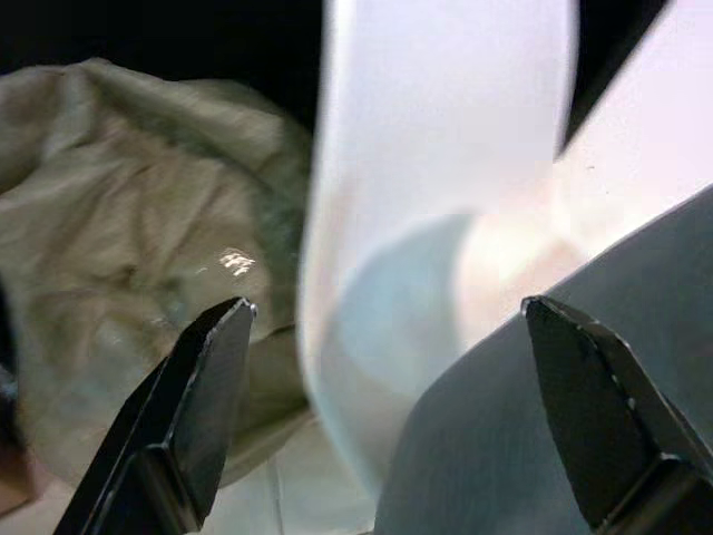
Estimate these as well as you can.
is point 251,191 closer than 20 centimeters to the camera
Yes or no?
no

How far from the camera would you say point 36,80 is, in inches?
roughly 14.7 inches

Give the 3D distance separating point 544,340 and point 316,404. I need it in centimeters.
roughly 33.6 centimeters

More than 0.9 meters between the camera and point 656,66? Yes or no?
no

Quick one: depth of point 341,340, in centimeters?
roughly 43.6 centimeters

